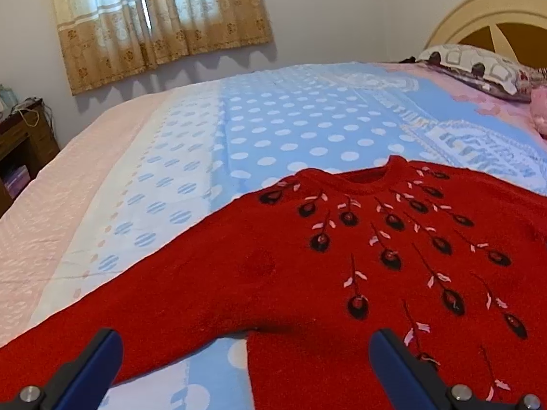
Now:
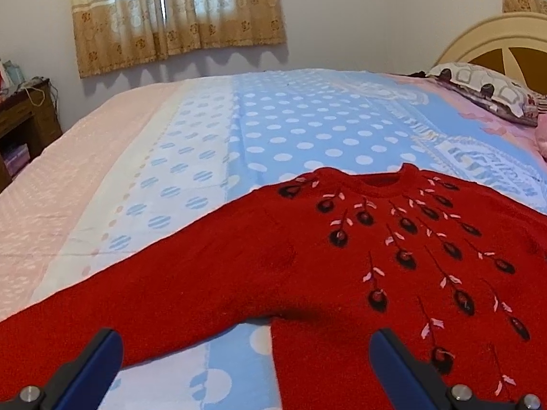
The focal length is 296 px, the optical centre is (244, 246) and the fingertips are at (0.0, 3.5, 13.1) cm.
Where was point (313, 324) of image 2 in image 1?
[289, 336]
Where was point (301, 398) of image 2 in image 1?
out of view
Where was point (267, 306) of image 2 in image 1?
[244, 319]
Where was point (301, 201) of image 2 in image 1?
[282, 206]
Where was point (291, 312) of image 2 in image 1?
[267, 325]
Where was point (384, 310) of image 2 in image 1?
[364, 317]
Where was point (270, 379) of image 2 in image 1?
[246, 393]
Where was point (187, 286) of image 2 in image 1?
[169, 303]
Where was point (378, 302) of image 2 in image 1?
[358, 309]
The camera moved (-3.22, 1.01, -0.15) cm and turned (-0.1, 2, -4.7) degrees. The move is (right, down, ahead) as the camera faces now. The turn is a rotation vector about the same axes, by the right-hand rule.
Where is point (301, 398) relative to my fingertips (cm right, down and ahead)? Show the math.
Same point in image 1: out of view, so can't triangulate
Depth by eye ~ 17.5 cm
Right of the camera ~ 3.8 cm
Down from the camera ~ 10.1 cm
Offset = (right, down, depth) - fingertips = (3.8, 10.1, 17.5) - (0.0, 3.5, 13.1) = (3.8, 6.6, 4.4) cm
Would the fingertips close on that exact spot? no
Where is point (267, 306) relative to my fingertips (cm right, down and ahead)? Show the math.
Same point in image 1: (244, 319)
Lens distortion: small
Without the rotation = (244, 319) rotated by (0.1, -2, 4.7) degrees = (228, 318)
Shift in x = 228 - 267 = -39 px
Pixels from centre = 228 - 244 = -16 px
Depth = (focal length * move right - pixels from centre * move ahead) / shift = (296 * (-3.22) - (-16) * (-0.15)) / (-39) = (-953.12 - 2.4) / (-39) = -955.52 / (-39) = 24.5 cm
Right of the camera = (x - centre x) * depth / focal length = (267 - 244) * 24.5 / 296 = 1.9 cm
Down from the camera = (y - centre y) * depth / focal length = (306 - 246) * 24.5 / 296 = 5.0 cm
Offset = (right, down, depth) - fingertips = (1.9, 5.0, 24.5) - (0.0, 3.5, 13.1) = (1.9, 1.5, 11.4) cm
Would the fingertips close on that exact spot? no
